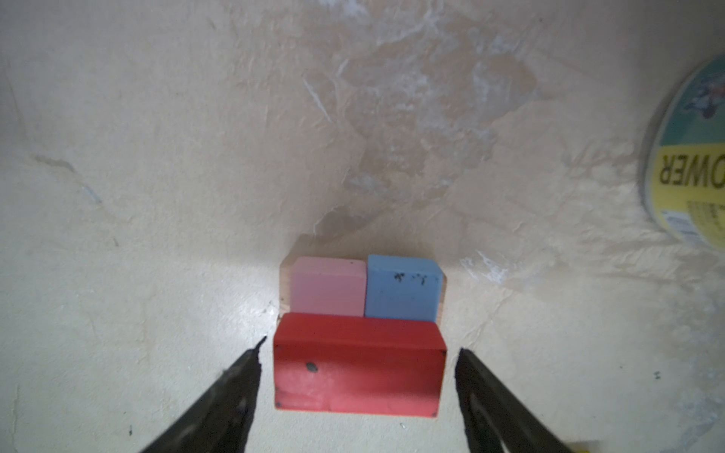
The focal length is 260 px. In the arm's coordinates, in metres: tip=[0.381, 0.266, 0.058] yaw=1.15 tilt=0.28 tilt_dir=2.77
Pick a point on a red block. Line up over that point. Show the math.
Red block: pixel (358, 373)
Where the gripper would land: (355, 369)
Gap right in the picture ≈ 0.001 m
Gap up in the picture ≈ 0.003 m
Picture right, in the arm's axes = (cos(yaw), sin(yaw)) = (cos(1.15), sin(1.15)) = (0.408, 0.913)
Picture up, in the arm's axes = (-sin(yaw), cos(yaw)) = (-0.913, 0.408)
Move = gap right * picture right + gap up * picture up = 0.001 * (0.408, 0.913) + 0.003 * (-0.913, 0.408) = (-0.002, 0.002) m
New position = tip + move = (0.381, 0.266) + (-0.002, 0.002) = (0.379, 0.268) m
Distance to move = sqrt((-0.002)^2 + 0.002^2) = 0.003 m
Lined up to begin with (within 0.02 m)? 0.003 < 0.02, so yes
